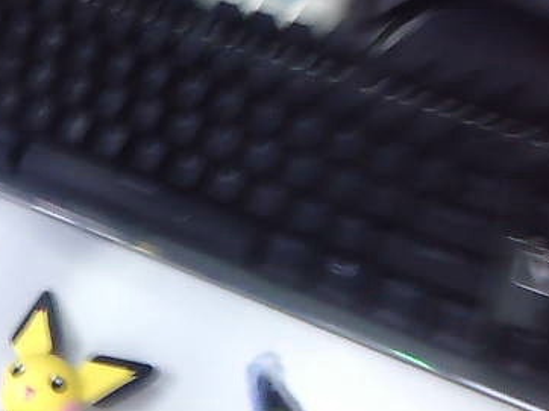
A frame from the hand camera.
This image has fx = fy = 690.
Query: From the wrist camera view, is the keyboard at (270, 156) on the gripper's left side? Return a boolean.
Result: False
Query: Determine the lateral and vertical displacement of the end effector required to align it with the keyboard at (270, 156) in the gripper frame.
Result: Right: 2 in / down: 4 in.
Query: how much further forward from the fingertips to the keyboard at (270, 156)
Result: 8 in.
